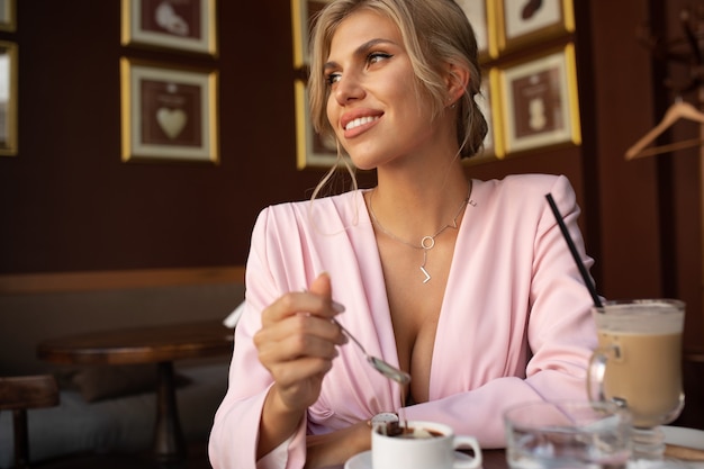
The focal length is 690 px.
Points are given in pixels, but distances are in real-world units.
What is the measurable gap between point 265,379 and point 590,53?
420 cm

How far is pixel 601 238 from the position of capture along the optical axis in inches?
185

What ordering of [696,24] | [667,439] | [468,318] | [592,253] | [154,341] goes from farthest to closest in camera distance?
[592,253], [696,24], [154,341], [468,318], [667,439]

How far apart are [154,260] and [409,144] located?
11.1ft

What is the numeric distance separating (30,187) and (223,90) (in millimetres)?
1435

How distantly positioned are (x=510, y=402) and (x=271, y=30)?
436cm

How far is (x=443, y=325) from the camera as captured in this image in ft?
4.37

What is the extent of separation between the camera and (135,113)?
441cm

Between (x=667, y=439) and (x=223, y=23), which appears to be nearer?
(x=667, y=439)

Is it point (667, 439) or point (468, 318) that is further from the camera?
point (468, 318)

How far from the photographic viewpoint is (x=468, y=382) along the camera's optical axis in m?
1.33

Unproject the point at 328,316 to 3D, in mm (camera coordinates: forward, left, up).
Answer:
(886, 30, -106)

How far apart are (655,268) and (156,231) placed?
3.19 metres

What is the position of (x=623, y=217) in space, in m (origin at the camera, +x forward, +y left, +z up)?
(4.53, -1.79, 0.11)

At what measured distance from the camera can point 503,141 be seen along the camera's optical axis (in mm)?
5172

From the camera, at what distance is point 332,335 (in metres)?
0.89

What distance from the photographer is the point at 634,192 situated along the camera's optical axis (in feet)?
14.6

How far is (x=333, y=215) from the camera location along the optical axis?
149 cm

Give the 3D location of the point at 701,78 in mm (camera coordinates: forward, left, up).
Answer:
(4039, -2049, 917)

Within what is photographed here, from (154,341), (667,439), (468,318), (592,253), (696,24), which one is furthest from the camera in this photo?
(592,253)

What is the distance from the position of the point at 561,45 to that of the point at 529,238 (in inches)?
145

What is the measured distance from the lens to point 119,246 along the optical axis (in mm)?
4359

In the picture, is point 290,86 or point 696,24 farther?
point 290,86
